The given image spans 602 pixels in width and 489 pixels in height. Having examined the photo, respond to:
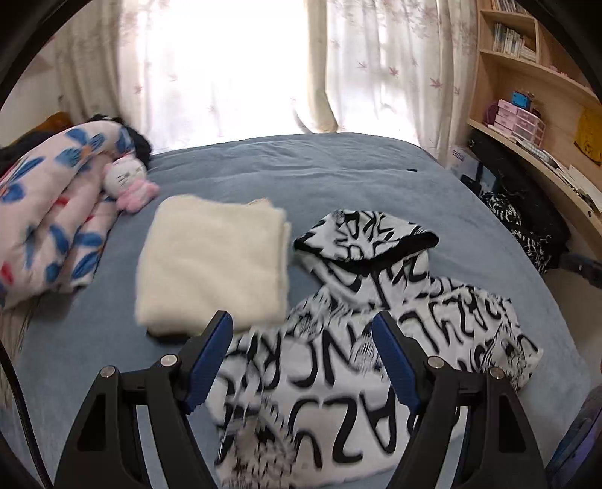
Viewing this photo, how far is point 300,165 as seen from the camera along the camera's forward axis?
31.27 inches

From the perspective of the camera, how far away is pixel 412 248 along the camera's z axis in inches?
17.87

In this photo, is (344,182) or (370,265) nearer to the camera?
(370,265)

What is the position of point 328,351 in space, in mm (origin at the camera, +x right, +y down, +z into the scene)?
(45, 155, 351)

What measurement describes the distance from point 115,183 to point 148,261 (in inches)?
17.86

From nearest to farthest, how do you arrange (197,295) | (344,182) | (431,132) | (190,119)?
1. (197,295)
2. (344,182)
3. (190,119)
4. (431,132)

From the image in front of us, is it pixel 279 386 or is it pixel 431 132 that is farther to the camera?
pixel 431 132

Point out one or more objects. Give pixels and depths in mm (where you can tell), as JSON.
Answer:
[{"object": "plush cat", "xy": [128, 182], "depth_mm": 578}, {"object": "blue bed", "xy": [338, 177], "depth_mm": 739}, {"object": "wooden shelf", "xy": [562, 128]}, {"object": "folded cream garment", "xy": [214, 260], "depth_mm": 390}, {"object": "flowered quilt", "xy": [49, 222]}]

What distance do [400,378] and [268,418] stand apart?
29.0cm

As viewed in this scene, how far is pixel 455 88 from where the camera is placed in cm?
83.0

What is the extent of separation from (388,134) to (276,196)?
88.4 centimetres

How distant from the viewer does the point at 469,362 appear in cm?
29.8

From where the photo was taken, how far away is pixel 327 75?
0.839 metres

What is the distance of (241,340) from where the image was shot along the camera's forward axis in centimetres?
34.6

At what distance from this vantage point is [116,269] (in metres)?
0.474

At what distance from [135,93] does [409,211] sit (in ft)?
4.331

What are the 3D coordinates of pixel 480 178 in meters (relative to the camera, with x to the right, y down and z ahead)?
(0.982, -0.419, 0.932)

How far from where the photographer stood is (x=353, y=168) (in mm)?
794
